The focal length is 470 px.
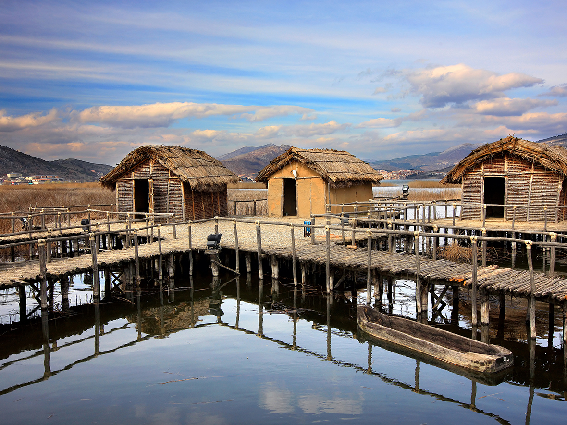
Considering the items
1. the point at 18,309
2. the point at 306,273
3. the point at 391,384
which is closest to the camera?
the point at 391,384

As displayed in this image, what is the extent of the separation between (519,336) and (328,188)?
14052 mm

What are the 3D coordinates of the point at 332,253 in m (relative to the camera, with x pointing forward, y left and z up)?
(14.61, -1.53, -1.28)

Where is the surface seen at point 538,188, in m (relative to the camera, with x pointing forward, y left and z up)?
(19.83, -10.93, 1.05)

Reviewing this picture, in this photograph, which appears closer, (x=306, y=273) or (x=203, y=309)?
(x=203, y=309)

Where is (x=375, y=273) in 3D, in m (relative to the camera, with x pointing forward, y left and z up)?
(12.95, -2.57, -1.70)

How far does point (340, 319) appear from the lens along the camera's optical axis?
480 inches

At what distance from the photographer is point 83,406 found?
25.1 ft

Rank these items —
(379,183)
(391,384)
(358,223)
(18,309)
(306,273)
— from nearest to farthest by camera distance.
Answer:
(391,384), (18,309), (306,273), (358,223), (379,183)

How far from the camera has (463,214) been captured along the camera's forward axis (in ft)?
71.9

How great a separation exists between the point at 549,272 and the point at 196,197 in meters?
16.6

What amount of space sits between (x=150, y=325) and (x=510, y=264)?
13.3m

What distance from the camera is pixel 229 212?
3084 centimetres

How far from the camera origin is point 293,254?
47.6 feet

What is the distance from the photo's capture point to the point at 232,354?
32.6 ft

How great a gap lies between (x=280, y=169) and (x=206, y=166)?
4.00 metres

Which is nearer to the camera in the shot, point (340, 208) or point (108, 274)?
point (108, 274)

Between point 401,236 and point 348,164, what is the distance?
6624 mm

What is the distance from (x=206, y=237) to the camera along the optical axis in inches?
746

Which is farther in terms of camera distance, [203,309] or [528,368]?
[203,309]

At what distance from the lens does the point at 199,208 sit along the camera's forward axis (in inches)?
933

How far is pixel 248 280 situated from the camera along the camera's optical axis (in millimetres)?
16156

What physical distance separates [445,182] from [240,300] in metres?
13.1
